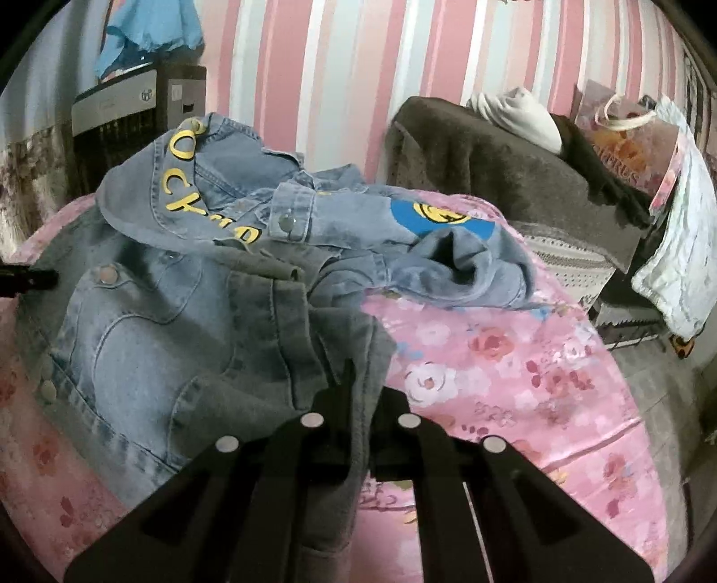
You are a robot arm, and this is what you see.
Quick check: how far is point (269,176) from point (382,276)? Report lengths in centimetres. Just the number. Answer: 26.2
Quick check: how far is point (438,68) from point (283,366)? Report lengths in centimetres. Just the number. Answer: 97.6
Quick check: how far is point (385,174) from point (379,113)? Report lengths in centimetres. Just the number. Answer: 22.5
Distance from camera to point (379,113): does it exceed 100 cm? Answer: No.
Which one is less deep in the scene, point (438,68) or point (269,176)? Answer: point (269,176)
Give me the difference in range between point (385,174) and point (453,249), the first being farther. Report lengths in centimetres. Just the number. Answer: 70.8
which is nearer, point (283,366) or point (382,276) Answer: point (283,366)
